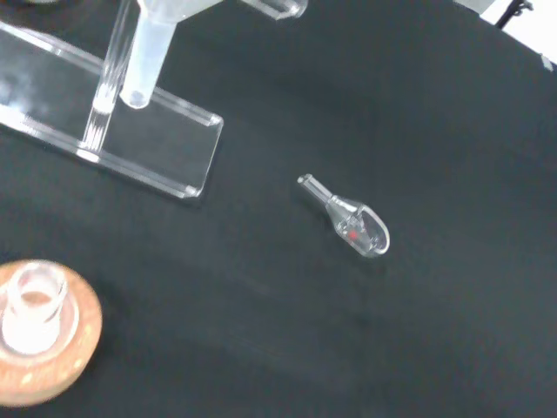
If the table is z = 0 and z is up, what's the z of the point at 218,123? 0.000 meters
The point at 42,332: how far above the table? 0.039 meters
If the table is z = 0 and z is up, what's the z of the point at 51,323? 0.040 meters
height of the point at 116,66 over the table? 0.057 meters
